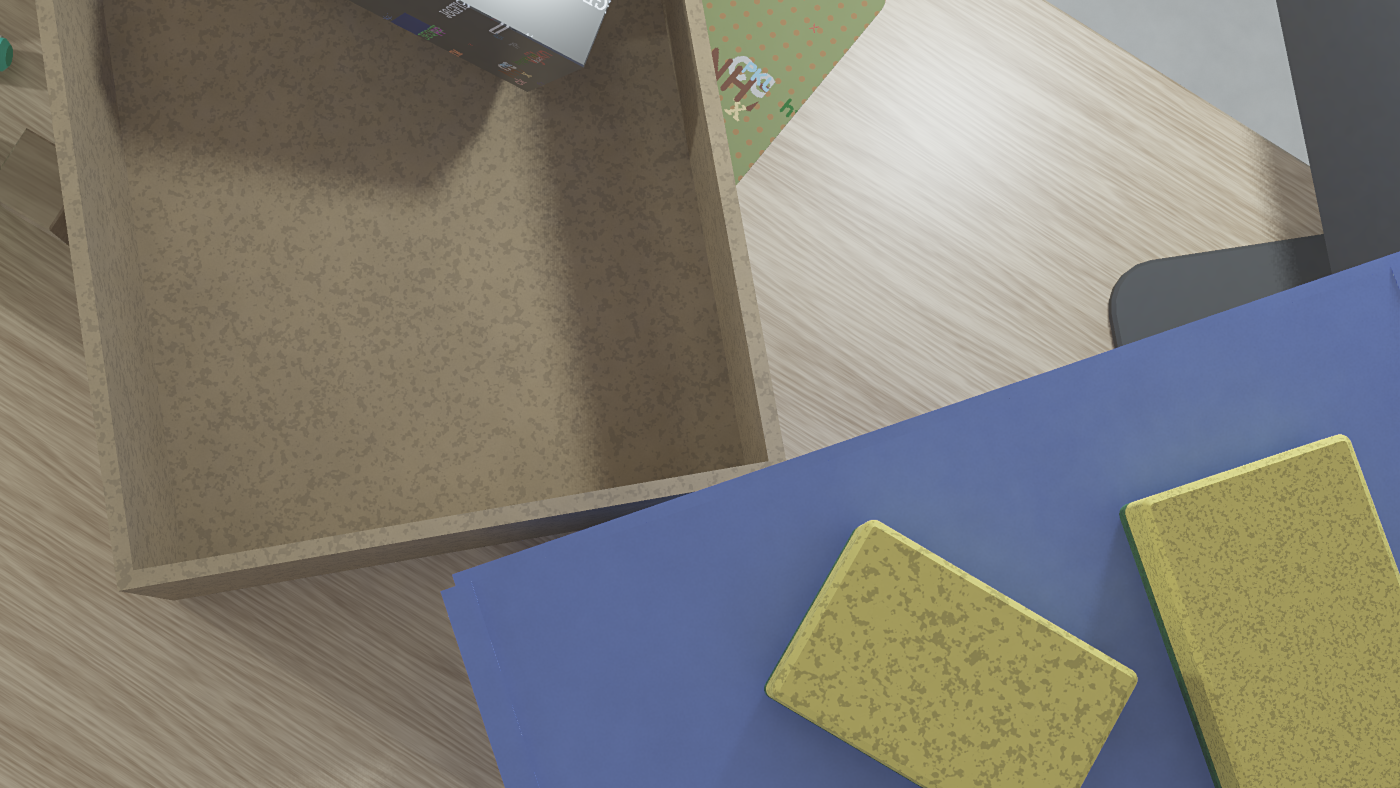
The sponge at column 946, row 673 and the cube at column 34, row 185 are 0.615 m apart.
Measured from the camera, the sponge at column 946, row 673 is 0.550 m away.
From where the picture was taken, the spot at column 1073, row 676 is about 0.552 m away.
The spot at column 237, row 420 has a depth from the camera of 1.010 m.
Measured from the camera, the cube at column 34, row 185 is 0.987 m away.
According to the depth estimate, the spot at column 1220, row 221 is 1.056 m from the camera.
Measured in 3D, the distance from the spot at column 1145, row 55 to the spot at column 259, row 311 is 1.125 m.
